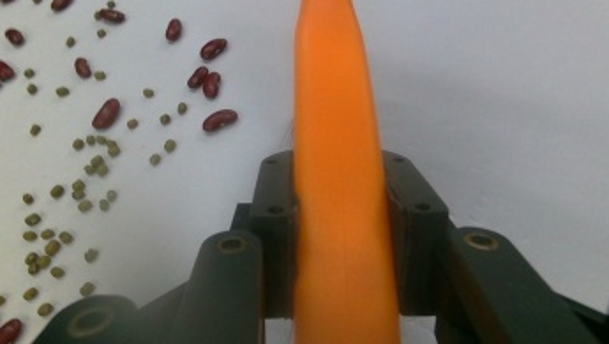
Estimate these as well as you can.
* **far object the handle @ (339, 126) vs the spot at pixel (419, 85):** spot at pixel (419, 85)
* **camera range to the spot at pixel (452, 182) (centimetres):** 16.6
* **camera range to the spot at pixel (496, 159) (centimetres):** 17.1
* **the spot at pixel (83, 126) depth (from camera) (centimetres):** 18.7
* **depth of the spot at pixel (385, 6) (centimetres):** 21.7
